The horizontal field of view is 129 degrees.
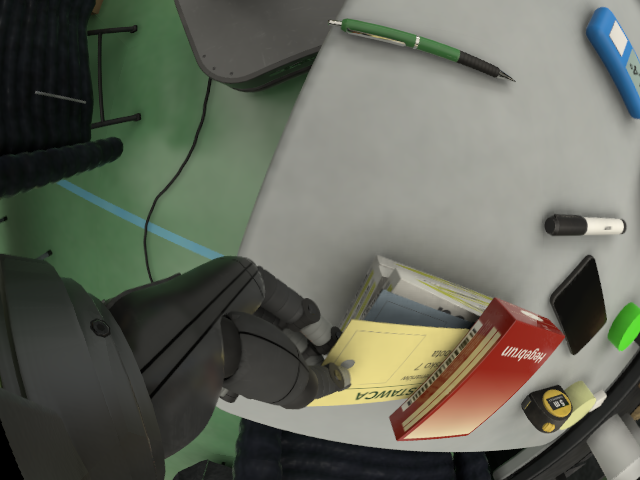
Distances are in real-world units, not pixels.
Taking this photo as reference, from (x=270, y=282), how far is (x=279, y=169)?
0.311 feet

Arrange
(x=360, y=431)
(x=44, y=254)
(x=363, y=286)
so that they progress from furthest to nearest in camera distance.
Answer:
(x=44, y=254), (x=360, y=431), (x=363, y=286)

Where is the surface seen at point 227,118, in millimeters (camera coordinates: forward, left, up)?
(849, 307, 404)

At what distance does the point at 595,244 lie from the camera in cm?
20.3

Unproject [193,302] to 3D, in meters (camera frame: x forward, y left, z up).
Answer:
(0.066, 0.032, -0.016)

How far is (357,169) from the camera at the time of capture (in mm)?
187

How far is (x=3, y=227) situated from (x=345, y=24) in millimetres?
2256

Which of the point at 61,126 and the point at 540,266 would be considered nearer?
the point at 540,266

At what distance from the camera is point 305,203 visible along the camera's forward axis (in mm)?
197

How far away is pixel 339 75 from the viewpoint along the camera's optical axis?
0.538 feet

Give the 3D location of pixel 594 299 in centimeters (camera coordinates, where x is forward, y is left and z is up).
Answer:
(21.8, -32.5, -7.0)

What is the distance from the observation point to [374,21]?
14.8 centimetres

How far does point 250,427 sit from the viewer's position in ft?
1.490

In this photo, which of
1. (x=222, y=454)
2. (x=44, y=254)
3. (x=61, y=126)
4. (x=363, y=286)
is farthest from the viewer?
(x=222, y=454)

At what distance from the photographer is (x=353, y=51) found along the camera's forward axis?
15.7 cm

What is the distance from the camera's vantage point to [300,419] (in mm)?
290

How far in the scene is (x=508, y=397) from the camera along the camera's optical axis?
6.94 inches

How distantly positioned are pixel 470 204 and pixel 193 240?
101.3cm

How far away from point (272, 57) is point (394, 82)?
545 mm

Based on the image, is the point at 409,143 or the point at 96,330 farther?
the point at 409,143

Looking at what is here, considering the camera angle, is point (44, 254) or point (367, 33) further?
point (44, 254)

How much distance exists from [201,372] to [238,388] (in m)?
0.022

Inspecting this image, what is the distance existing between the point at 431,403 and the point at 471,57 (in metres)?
0.240
